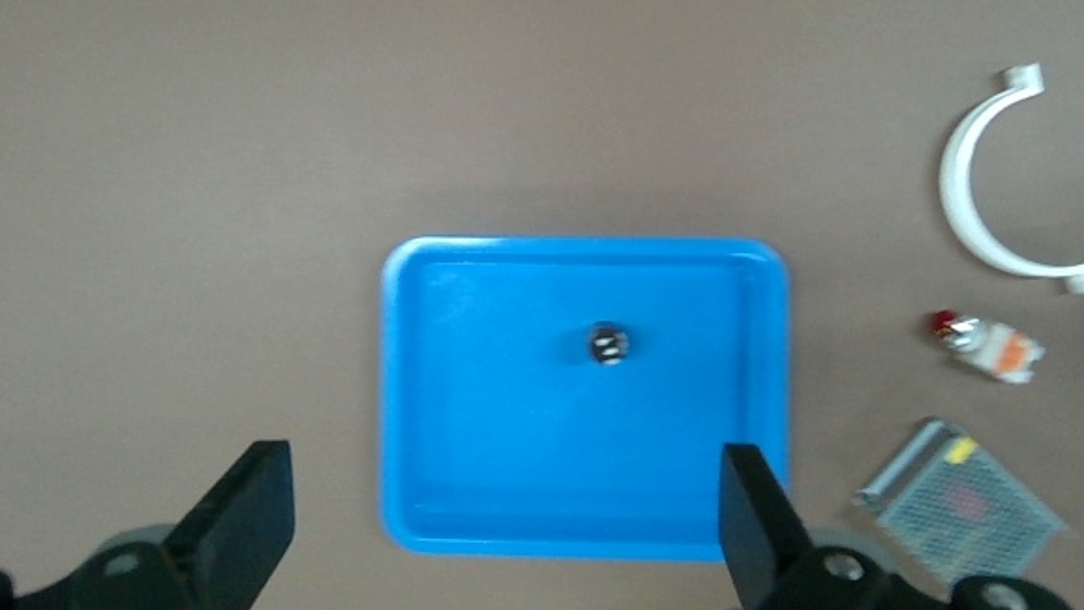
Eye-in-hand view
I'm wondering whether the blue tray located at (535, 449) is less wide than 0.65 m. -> yes
